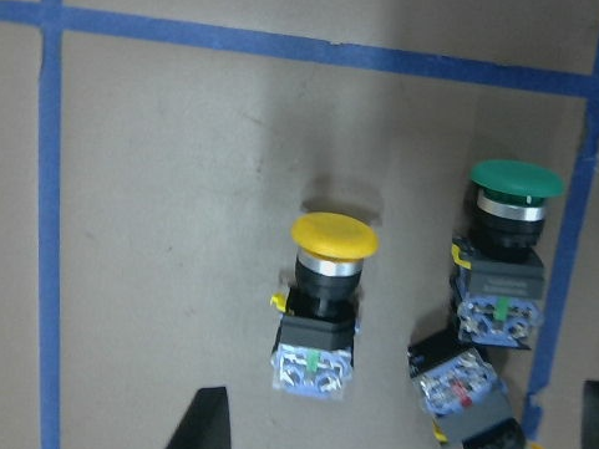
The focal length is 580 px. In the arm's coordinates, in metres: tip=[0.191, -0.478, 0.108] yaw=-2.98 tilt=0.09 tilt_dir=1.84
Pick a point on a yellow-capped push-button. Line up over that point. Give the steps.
Yellow-capped push-button: at (331, 236)
Going straight down, the gripper lands at: (380, 260)
Gap right in the picture ≈ -0.022 m
Gap up in the picture ≈ 0.022 m
Picture right, in the arm's axes = (cos(yaw), sin(yaw)) = (cos(-2.98), sin(-2.98)) = (-0.987, -0.161)
Picture up, in the arm's axes = (-sin(yaw), cos(yaw)) = (0.161, -0.987)
Move = gap right × picture right + gap up × picture up = -0.022 × (-0.987, -0.161) + 0.022 × (0.161, -0.987) = (0.025, -0.018) m
New position = tip + move = (0.191, -0.478) + (0.025, -0.018) = (0.216, -0.496) m
Length of the move = √(0.025² + (-0.018)²) = 0.031 m
Already lined up (within 0.02 m)? 0.031 ≥ 0.02, so no
